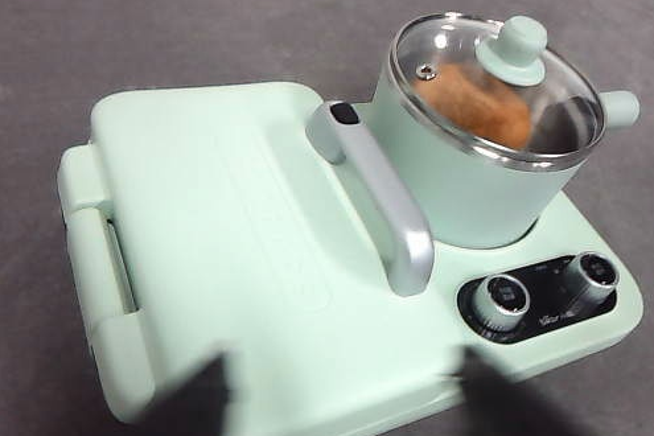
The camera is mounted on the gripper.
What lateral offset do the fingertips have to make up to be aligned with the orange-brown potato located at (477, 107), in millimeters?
Right: 91 millimeters
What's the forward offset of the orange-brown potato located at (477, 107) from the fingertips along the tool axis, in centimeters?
31.3 centimeters
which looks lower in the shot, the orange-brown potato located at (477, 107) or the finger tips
The finger tips
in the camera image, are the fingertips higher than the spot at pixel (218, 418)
Yes
